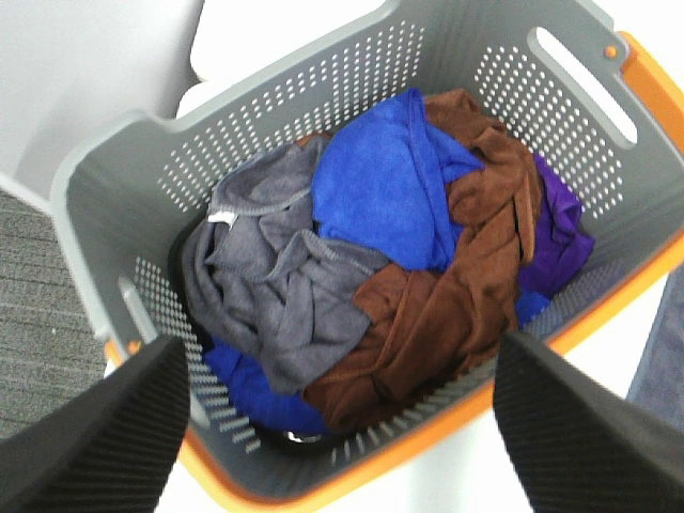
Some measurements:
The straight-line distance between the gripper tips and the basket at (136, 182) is 12in.
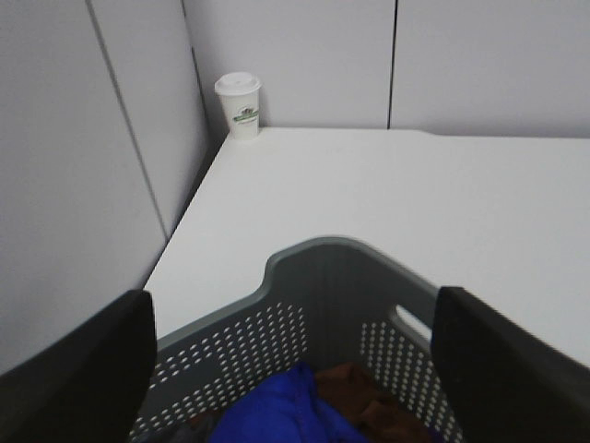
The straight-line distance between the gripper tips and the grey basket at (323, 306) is 13in.
